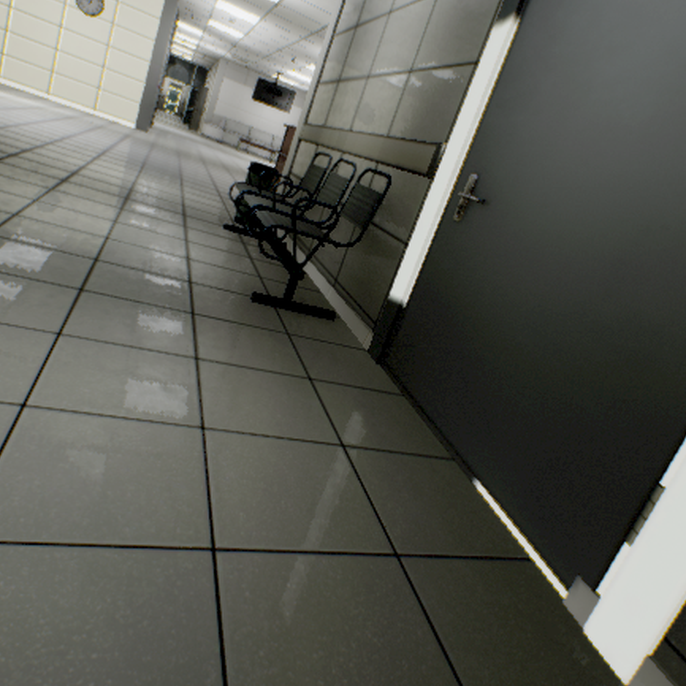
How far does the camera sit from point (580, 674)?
127 cm

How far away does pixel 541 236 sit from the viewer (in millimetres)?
1814

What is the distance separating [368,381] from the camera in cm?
250

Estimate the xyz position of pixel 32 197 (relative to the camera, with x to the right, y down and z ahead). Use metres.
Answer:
(-2.13, -1.02, 3.45)

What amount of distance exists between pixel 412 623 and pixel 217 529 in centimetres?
51

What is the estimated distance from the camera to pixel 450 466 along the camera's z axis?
1.99 m

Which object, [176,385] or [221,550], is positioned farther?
[176,385]

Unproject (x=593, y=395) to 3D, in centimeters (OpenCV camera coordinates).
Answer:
(74, 15, 151)

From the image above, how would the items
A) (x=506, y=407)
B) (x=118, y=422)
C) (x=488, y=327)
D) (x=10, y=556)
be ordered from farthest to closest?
(x=488, y=327), (x=506, y=407), (x=118, y=422), (x=10, y=556)

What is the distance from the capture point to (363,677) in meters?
1.07

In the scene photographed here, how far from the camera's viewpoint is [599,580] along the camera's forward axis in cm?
140

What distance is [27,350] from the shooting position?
172cm

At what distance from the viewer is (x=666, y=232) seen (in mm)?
1377

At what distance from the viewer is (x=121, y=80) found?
39.2ft

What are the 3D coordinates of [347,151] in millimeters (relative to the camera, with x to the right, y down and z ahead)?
(40, -1487, 3788)

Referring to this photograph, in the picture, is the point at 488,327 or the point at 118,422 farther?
the point at 488,327

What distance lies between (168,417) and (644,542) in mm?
1378

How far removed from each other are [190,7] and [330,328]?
1319 cm

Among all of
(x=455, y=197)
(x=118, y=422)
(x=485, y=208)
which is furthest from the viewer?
(x=455, y=197)

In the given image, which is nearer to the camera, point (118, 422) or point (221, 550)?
point (221, 550)

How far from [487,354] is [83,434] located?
1.40 meters

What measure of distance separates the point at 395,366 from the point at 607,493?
4.26 feet

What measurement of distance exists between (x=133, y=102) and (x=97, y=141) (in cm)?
582
